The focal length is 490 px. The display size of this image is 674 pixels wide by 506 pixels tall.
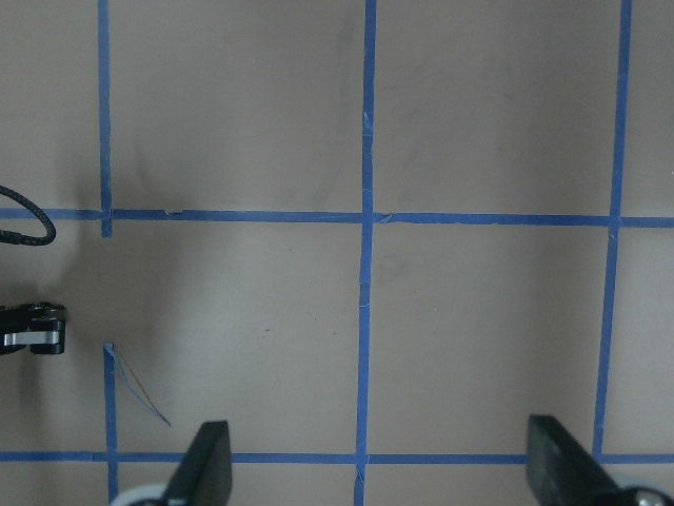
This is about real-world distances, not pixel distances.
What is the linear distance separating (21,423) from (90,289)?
0.153 metres

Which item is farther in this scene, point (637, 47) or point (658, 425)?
point (658, 425)

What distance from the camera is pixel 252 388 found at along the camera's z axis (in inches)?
18.91

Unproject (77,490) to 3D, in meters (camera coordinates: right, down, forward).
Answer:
(-0.262, 0.238, 0.487)

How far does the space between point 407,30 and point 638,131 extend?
0.785 ft

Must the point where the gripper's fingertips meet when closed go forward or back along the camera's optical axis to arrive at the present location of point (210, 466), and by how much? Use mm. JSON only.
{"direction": "back", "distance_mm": 37}

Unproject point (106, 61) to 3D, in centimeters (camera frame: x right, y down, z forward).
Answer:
(-21.2, -17.5, 44.7)

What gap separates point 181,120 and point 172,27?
8.3 cm

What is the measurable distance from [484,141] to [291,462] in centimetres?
36.5

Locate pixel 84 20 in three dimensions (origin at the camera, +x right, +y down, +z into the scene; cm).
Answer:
(-23.1, -21.1, 44.2)

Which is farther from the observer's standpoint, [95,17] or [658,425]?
[658,425]

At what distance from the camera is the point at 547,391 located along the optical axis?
487mm

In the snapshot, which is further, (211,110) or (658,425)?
(658,425)

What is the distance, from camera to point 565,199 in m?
0.468

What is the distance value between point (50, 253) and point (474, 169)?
1.344ft

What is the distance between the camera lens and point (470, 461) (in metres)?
0.492

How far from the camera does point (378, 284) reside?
0.472m

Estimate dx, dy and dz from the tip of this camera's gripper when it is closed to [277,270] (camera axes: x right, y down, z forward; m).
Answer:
(-0.071, -0.041, 0.309)

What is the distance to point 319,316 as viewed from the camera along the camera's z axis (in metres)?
0.474

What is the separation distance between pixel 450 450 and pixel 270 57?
41.8 cm

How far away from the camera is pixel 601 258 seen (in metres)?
0.474

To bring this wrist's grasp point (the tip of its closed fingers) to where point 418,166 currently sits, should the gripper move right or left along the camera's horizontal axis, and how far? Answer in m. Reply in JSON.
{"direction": "right", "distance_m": 0.063}

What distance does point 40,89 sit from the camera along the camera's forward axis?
448mm

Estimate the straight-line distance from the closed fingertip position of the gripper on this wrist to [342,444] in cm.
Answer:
35.4

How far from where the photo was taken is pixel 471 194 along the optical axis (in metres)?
0.465
